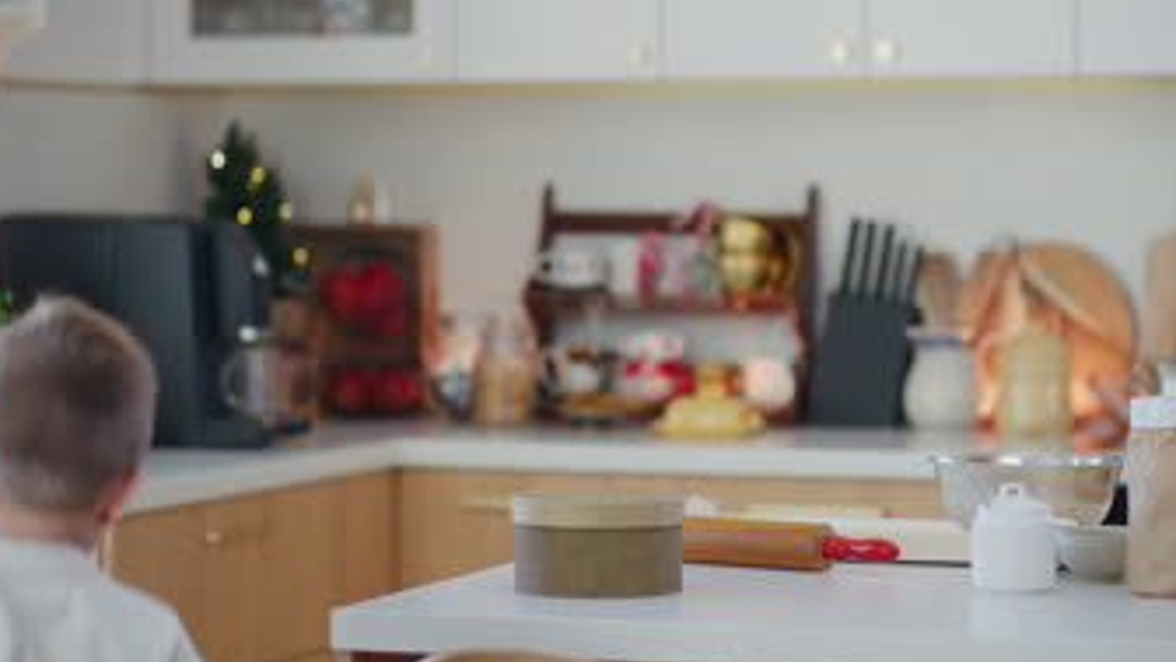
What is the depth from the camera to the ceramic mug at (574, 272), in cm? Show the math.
Opposite edges: (534, 271), (607, 272)
Real size across the line of sight ≈ 14.5 cm
Size in the image = √((607 - 534)² + (272 - 271)²) = 73 px
Focal length ≈ 2540 px
Depth = focal length · real size / size in the image = 2540 · 14.5 / 73 = 504.5 cm
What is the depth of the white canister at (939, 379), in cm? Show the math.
Opposite edges: (939, 329), (939, 430)
Real size across the line of sight ≈ 19.1 cm
Size in the image = 430 - 329 = 101 px
Depth = focal length · real size / size in the image = 2540 · 19.1 / 101 = 480.3 cm
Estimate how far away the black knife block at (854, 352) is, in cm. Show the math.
Opposite edges: (864, 296), (849, 427)
Real size across the line of sight ≈ 25.1 cm
Size in the image = √((864 - 849)² + (427 - 296)²) = 132 px
Depth = focal length · real size / size in the image = 2540 · 25.1 / 132 = 483.0 cm
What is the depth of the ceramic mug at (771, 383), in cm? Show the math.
Opposite edges: (741, 382), (797, 383)
Real size across the line of sight ≈ 10.8 cm
Size in the image = √((797 - 741)² + (383 - 382)²) = 56 px
Depth = focal length · real size / size in the image = 2540 · 10.8 / 56 = 489.9 cm
